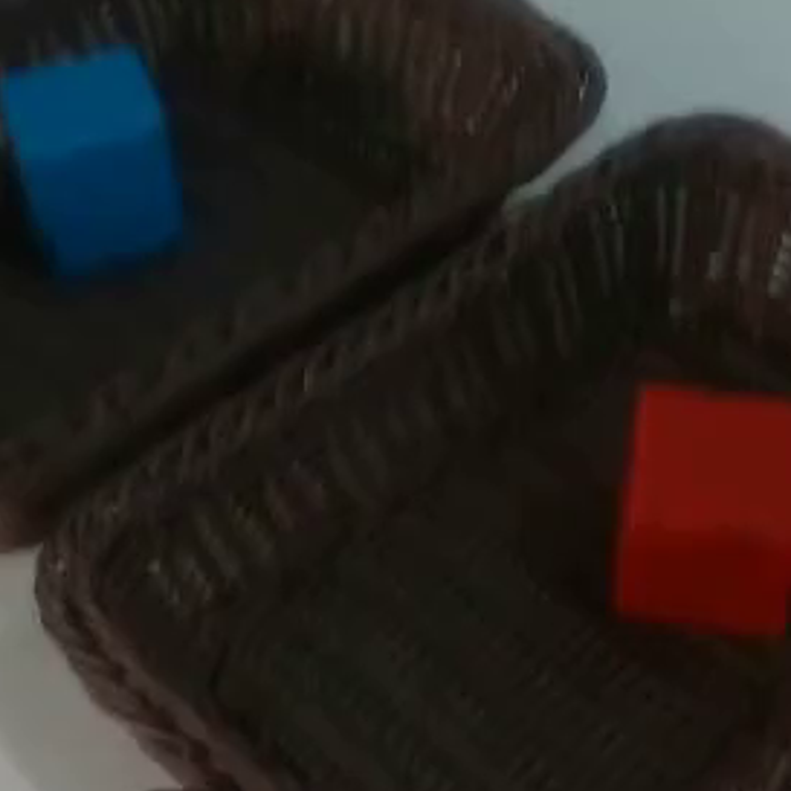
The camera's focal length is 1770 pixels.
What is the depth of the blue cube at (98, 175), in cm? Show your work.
Actual size ≈ 6.8 cm
Opposite edges: (69, 62), (121, 262)
Size in pixels = √((121 − 69)² + (262 − 62)²) = 207 px
Depth = focal length × actual size / size in pixels = 1770 × 6.8 / 207 = 58.1 cm
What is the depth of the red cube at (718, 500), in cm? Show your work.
Actual size ≈ 6.8 cm
Opposite edges: (703, 627), (732, 394)
Size in pixels = √((732 − 703)² + (627 − 394)²) = 235 px
Depth = focal length × actual size / size in pixels = 1770 × 6.8 / 235 = 51.2 cm
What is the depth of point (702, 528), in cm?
48.2
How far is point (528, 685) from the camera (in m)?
0.508
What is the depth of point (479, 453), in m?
0.563
